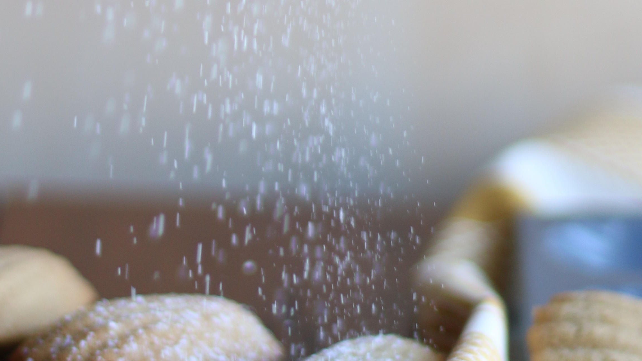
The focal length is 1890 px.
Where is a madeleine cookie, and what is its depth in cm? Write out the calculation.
Pixel: (150, 347)
Endpoints: (12, 357), (275, 338)
Apparent span = sqrt((275 - 12)^2 + (357 - 338)^2) = 264 px
Actual span ≈ 6.8 cm
Distance = focal length * actual span / apparent span = 1890 * 6.8 / 264 = 48.7 cm
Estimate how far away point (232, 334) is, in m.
0.492
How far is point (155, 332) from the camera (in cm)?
48.7
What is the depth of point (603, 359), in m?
0.464
